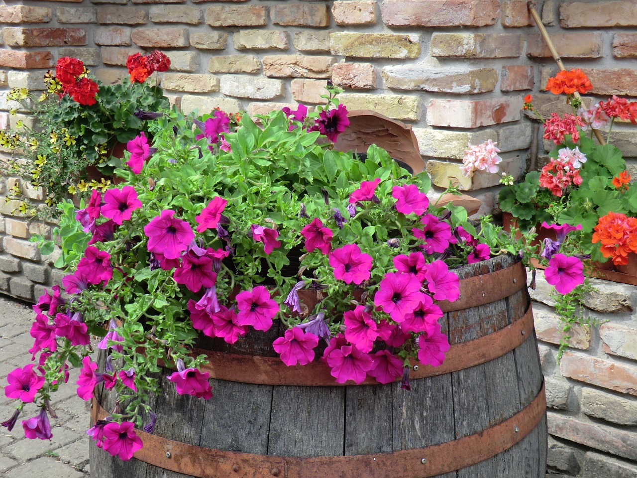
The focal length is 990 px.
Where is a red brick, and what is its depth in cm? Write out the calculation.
Position in the image: (473, 111)
Edge pixels: (427, 115), (518, 109)
Size in the image = sqrt((518 - 427)^2 + (115 - 109)^2) = 91 px
Real size: about 21.5 cm
Distance = focal length * real size / size in the image = 990 * 21.5 / 91 = 233.9 cm
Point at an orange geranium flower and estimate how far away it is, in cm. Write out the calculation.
Position in the image: (569, 82)
Edge pixels: (546, 84), (589, 81)
Size in the image = sqrt((589 - 546)^2 + (84 - 81)^2) = 43 px
Real size: about 9.8 cm
Distance = focal length * real size / size in the image = 990 * 9.8 / 43 = 225.6 cm
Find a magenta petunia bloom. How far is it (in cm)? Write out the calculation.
Position in the image: (398, 295)
Edge pixels: (386, 311), (413, 275)
Size in the image = sqrt((413 - 386)^2 + (311 - 275)^2) = 45 px
Real size: about 6.7 cm
Distance = focal length * real size / size in the image = 990 * 6.7 / 45 = 147.4 cm
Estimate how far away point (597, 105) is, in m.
2.254
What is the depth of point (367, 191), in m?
1.542
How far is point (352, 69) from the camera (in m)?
2.436
